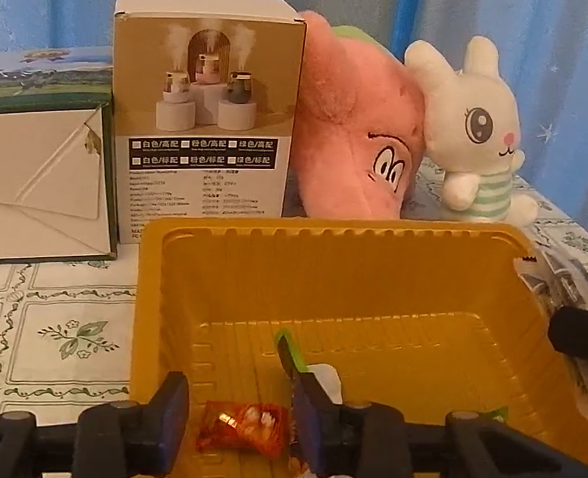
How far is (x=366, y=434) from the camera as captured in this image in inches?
3.49

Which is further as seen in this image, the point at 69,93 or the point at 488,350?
the point at 488,350

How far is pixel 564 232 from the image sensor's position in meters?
0.511

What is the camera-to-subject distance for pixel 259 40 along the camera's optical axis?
320 mm

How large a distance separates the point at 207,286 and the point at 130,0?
0.707 ft

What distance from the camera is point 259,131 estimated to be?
35.8 cm

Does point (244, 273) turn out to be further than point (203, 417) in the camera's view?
Yes

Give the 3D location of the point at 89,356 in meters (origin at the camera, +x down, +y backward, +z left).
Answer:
(0.072, -0.276, 0.125)

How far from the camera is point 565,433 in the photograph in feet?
0.846

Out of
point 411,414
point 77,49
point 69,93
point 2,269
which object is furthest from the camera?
point 77,49

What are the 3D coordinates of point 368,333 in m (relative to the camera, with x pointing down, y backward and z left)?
(0.064, -0.334, -0.052)

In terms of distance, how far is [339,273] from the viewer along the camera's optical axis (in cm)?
32.7

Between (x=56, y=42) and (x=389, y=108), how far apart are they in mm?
491

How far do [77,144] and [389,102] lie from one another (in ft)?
0.816

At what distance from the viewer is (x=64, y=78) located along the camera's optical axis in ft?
1.088

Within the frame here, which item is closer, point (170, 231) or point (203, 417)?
point (203, 417)

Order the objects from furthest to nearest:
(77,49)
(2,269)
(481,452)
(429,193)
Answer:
(429,193) > (77,49) > (2,269) > (481,452)

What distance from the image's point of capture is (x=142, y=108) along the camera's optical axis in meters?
0.324

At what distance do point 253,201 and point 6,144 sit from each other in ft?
0.635

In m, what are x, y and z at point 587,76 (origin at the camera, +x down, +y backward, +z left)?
(-0.254, -0.635, -0.460)

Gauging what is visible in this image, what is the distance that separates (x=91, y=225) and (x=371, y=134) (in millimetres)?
234

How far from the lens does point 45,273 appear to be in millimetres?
332

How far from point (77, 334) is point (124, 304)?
0.042 metres
